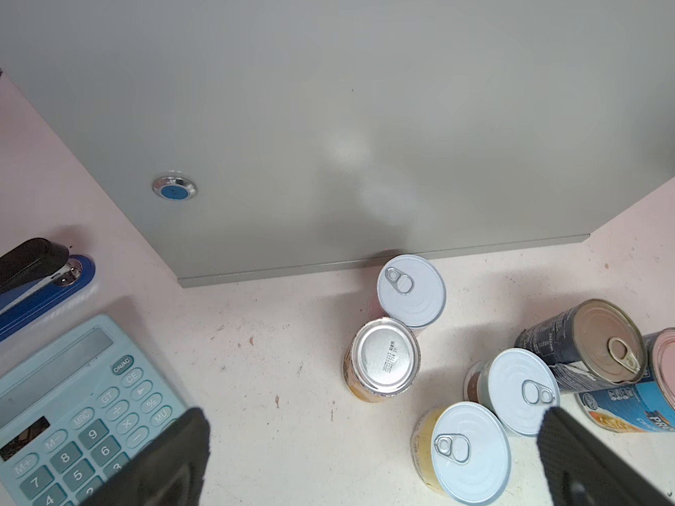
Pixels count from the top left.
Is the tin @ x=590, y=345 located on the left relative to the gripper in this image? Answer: Nope.
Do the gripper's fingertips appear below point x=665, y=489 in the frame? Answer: Nope.
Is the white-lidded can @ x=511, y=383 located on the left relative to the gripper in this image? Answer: Nope.
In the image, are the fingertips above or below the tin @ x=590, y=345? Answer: Below.
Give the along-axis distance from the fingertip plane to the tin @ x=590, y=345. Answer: 17.5 cm.
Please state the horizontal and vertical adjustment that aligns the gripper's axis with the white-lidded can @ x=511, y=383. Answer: Right by 13.7 cm, down by 18.4 cm.
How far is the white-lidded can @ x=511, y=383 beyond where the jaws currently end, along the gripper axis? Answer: 17.5 cm.
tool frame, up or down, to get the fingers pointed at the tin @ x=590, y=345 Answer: Down.
